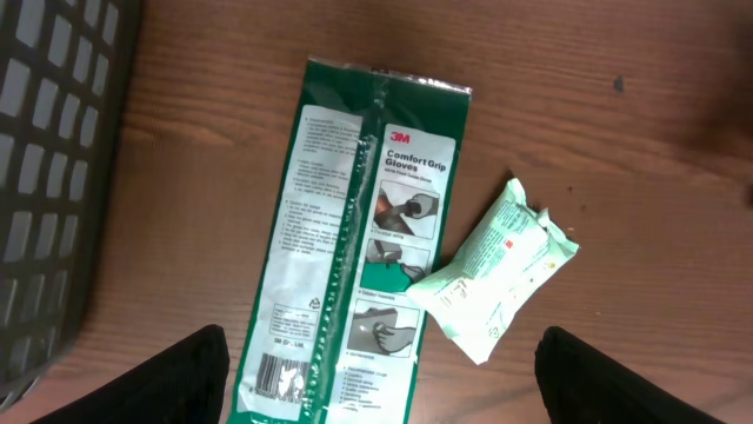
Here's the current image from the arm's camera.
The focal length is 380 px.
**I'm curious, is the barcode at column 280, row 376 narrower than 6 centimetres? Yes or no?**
Yes.

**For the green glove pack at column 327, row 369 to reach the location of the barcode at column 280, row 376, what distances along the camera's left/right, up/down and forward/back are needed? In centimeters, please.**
3.4 centimetres to the left, 0.4 centimetres down, 0.4 centimetres back.

